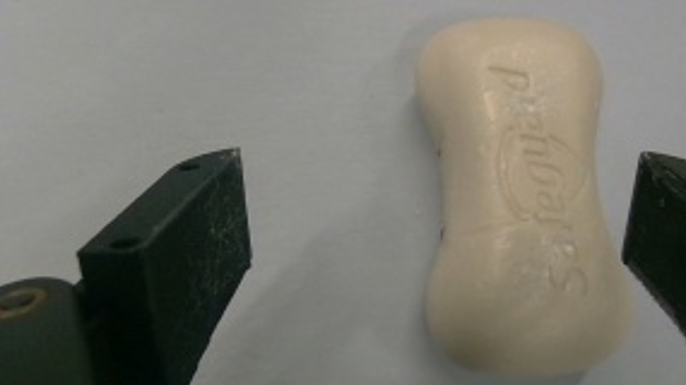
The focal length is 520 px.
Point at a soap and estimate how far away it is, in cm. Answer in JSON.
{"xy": [521, 196], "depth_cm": 12.3}
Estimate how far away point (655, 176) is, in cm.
9.5
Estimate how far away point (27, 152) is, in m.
0.146
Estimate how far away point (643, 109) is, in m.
0.167
